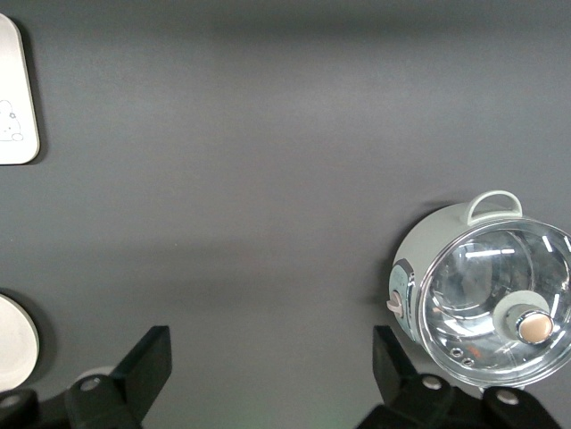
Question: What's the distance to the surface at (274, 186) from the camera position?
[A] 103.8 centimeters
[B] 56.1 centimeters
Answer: B

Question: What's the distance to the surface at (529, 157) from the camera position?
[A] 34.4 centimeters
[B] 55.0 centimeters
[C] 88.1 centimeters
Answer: B

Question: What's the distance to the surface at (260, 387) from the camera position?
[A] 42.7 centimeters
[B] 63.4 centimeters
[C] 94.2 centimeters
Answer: B

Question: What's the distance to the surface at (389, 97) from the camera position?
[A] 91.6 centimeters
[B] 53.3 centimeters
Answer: B

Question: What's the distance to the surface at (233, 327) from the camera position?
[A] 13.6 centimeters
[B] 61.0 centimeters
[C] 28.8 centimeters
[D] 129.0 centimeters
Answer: B

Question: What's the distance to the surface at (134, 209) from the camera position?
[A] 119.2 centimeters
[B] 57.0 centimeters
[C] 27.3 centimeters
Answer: B

